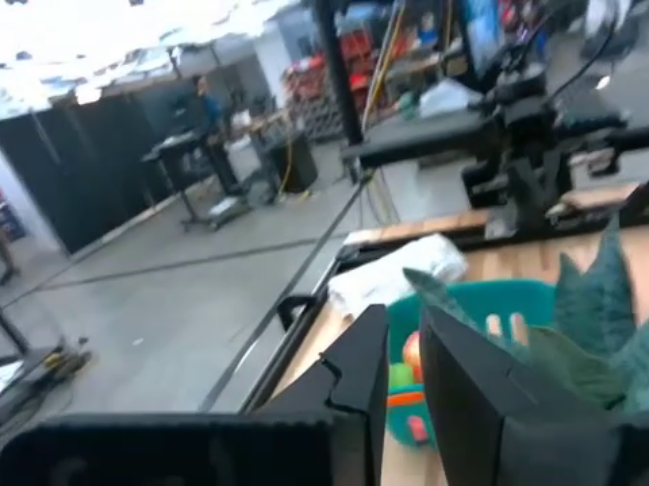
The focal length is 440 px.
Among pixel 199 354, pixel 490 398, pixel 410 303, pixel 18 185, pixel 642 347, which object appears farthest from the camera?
pixel 18 185

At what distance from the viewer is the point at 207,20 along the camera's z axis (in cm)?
494.9

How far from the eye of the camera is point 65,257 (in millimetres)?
4942

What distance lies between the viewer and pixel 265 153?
183.63 inches

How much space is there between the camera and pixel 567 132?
517 mm

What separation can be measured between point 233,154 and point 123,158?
47.50 inches

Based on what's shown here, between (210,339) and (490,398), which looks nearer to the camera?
(490,398)

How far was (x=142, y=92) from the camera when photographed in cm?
490.8

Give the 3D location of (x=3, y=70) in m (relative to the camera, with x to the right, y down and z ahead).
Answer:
(-3.048, -1.644, 4.449)

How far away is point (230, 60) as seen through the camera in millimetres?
5099

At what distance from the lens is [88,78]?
4.770m

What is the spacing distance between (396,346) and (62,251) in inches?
204.74

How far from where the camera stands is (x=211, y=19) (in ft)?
16.266

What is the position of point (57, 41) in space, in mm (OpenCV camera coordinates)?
(-2619, -1993, 4552)

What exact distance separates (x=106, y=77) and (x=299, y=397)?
18.250 ft

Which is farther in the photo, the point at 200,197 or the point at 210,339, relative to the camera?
the point at 200,197

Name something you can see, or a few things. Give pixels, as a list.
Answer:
- person (204, 97)

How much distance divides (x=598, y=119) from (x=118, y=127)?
5164 mm
